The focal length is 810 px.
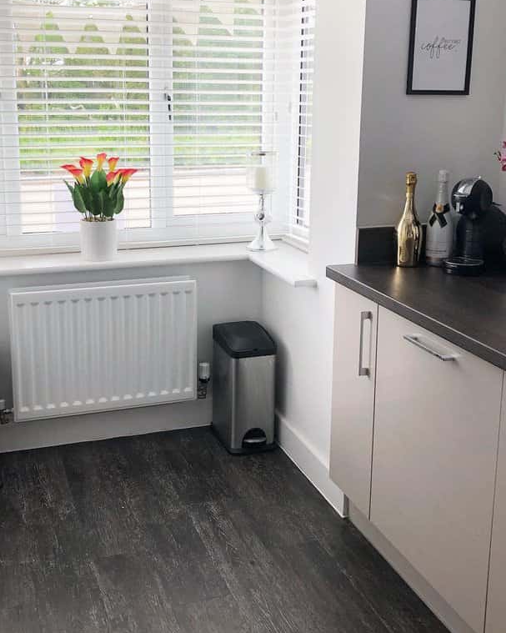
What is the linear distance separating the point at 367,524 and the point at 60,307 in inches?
58.2

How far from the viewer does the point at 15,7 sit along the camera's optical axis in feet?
10.5

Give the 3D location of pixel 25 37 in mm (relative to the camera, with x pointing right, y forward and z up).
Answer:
(-934, 3262, 1145)

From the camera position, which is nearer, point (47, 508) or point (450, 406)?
point (450, 406)

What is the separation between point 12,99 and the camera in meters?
3.29

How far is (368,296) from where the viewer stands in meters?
2.47

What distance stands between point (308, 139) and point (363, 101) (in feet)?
2.87

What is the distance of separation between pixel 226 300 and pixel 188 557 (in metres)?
1.29

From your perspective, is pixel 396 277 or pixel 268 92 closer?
pixel 396 277

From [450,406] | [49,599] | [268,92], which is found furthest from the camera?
[268,92]

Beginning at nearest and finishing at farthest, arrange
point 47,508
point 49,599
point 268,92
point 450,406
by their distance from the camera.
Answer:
point 450,406 < point 49,599 < point 47,508 < point 268,92

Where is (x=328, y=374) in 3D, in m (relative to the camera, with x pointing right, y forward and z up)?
(0.28, 3.07, -0.22)

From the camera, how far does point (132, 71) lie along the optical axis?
11.3 feet

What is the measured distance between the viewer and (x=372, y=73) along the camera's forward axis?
2.66 meters

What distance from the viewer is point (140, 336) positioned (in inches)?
138

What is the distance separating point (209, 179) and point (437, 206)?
1279 mm

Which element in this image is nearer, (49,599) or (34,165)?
(49,599)

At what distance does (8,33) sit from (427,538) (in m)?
2.47

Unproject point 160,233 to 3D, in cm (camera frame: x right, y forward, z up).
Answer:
(-42, 365, 38)

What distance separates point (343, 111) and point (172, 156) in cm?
102

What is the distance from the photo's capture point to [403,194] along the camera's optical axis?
2.82 meters

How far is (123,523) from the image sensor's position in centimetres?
299

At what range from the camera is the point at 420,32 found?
2.67 m
